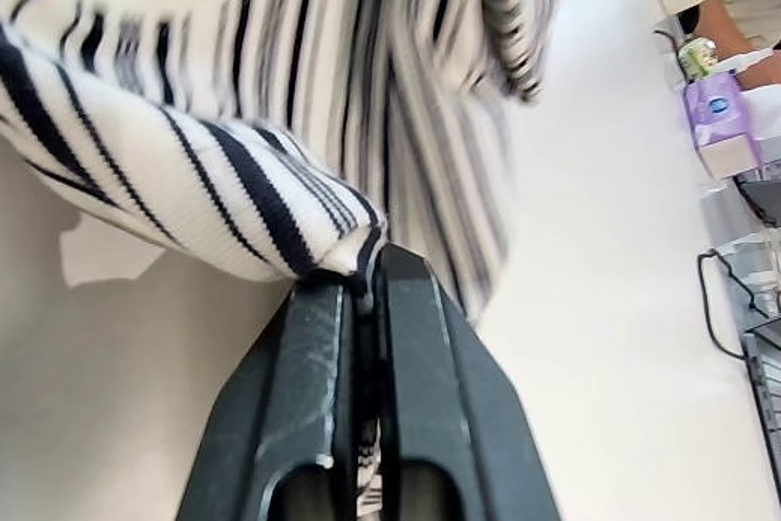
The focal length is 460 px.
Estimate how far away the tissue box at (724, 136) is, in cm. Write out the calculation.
Actual size ≈ 15.2 cm
Endpoints: (706, 79), (737, 173)
Size in pixels = √((737 - 706)² + (173 - 79)²) = 99 px
Distance from the camera = focal length × actual size / size in pixels = 460 × 15.2 / 99 = 70.6 cm
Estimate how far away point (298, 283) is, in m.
0.074
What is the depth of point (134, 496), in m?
0.093
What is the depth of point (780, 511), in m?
0.458
